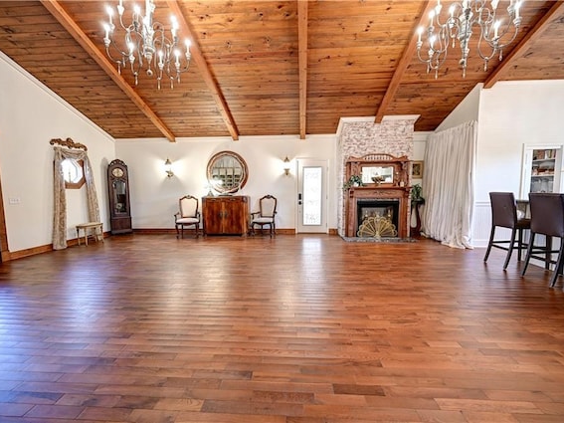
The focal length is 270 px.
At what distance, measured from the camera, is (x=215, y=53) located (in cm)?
465

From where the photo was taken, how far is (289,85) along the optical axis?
545 cm

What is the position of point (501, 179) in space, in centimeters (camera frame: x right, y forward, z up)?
(448, 558, 65)

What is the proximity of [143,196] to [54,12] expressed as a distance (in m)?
4.76

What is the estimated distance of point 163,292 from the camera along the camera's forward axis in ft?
10.6

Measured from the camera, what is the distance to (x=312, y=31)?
4.24m

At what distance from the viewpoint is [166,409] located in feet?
4.95

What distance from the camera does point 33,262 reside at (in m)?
4.60

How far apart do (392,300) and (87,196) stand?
23.4 feet

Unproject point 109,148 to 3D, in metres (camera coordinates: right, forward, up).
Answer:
(-4.82, 7.50, 1.76)

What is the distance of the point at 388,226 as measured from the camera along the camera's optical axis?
6665 mm

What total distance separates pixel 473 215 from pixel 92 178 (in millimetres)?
8770

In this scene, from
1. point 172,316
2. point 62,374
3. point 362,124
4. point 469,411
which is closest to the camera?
point 469,411

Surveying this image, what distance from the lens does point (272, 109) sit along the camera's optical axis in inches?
246

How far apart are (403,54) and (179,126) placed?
17.5ft

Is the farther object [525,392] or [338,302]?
[338,302]

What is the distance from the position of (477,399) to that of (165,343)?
215 cm

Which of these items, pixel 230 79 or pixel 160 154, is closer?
pixel 230 79

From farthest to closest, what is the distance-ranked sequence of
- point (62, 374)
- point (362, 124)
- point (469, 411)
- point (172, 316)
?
point (362, 124) → point (172, 316) → point (62, 374) → point (469, 411)

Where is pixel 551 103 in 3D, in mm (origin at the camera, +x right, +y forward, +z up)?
(5289, 5377, 2131)

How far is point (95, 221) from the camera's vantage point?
21.7ft

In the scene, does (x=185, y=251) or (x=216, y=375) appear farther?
(x=185, y=251)

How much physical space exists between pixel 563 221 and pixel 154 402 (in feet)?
15.1
